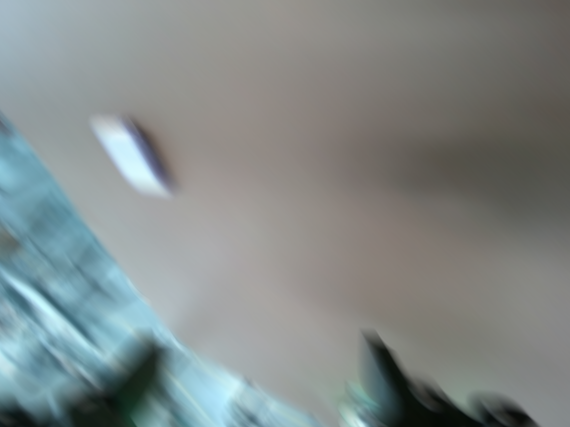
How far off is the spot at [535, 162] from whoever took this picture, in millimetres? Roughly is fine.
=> 218 mm
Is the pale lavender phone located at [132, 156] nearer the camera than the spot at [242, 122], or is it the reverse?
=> The spot at [242, 122]
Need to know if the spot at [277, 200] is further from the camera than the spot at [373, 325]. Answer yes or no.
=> No
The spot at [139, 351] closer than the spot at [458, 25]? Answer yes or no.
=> Yes
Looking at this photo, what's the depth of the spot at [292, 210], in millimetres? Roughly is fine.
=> 366 mm
